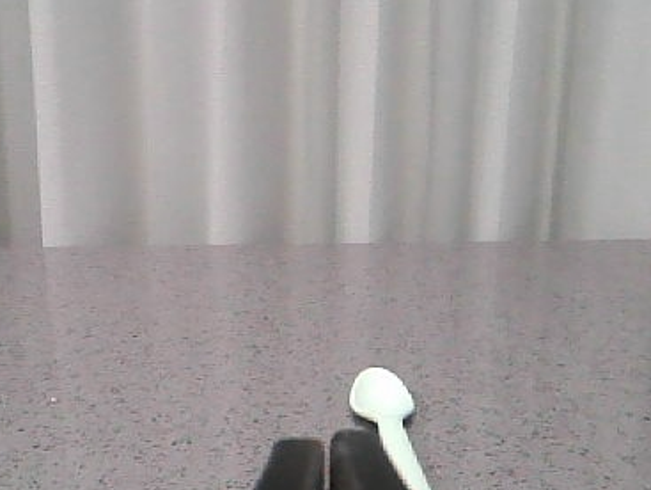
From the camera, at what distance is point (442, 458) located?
0.41m

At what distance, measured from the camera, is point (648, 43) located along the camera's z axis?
781mm

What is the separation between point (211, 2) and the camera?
0.73 m

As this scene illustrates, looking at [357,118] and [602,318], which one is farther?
[357,118]

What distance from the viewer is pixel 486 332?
1.871 feet

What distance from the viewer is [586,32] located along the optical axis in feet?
2.63

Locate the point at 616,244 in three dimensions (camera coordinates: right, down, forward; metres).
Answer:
(0.262, -0.001, 0.793)

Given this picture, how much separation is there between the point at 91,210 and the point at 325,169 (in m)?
0.21

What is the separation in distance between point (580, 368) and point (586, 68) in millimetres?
384

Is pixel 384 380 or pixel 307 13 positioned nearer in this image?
pixel 384 380

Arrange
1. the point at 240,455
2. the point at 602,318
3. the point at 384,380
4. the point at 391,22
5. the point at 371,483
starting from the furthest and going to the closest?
the point at 391,22
the point at 602,318
the point at 384,380
the point at 240,455
the point at 371,483

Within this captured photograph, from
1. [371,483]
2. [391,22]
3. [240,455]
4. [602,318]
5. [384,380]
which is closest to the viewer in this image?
[371,483]

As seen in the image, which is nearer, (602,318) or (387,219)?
(602,318)

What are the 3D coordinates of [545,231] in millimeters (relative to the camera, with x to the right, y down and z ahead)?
(211, -12, 843)

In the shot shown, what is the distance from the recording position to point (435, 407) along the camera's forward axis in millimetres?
459

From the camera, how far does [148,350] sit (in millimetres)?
530

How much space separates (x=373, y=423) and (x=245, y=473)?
0.08 meters

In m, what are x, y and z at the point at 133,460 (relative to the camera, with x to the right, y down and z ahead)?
(-0.088, 0.099, 0.401)

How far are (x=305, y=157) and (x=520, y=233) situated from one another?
0.697 ft

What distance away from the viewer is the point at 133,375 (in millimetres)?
494

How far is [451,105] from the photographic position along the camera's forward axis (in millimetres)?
807

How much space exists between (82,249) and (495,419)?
0.44 m

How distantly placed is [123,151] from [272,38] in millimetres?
168
